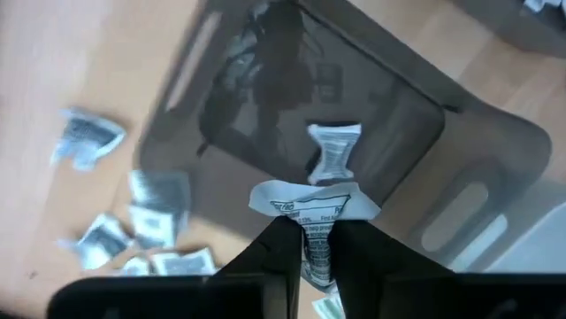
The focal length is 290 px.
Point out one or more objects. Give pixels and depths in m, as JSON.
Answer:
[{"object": "small white printed packet", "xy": [311, 204], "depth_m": 0.090}]

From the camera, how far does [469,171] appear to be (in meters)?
0.241

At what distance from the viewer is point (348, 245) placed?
0.255 ft

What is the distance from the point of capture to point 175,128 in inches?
8.58

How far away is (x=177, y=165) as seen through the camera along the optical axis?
230mm

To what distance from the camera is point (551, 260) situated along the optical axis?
0.939 ft

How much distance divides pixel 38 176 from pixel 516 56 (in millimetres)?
379

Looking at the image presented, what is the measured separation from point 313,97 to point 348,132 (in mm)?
38

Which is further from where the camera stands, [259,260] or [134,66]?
[134,66]

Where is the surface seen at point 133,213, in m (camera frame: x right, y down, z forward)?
(-0.129, 0.043, 0.241)

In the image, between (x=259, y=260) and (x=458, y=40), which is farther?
(x=458, y=40)

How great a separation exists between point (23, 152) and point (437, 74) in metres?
0.321

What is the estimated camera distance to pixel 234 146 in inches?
8.87

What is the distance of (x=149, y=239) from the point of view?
236mm

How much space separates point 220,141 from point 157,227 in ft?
0.284

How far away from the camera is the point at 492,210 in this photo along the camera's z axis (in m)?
0.174

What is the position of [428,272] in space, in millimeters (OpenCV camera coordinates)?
(28, 22, 57)
